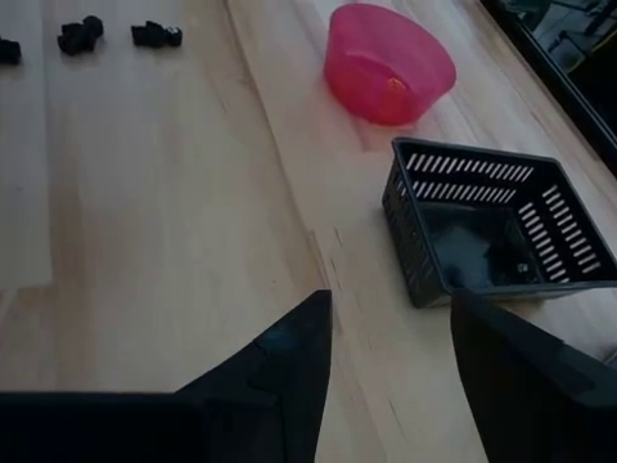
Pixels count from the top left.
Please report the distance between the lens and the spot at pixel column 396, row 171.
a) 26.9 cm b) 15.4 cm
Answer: a
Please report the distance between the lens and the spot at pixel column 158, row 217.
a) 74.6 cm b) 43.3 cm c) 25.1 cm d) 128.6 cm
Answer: c
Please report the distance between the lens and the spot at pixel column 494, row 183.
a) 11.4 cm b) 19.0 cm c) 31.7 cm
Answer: c
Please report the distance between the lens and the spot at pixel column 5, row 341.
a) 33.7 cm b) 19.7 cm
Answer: b
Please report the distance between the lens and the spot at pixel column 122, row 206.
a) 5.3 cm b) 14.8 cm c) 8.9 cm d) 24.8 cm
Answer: d
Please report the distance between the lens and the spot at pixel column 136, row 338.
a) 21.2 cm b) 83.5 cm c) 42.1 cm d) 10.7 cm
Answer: a
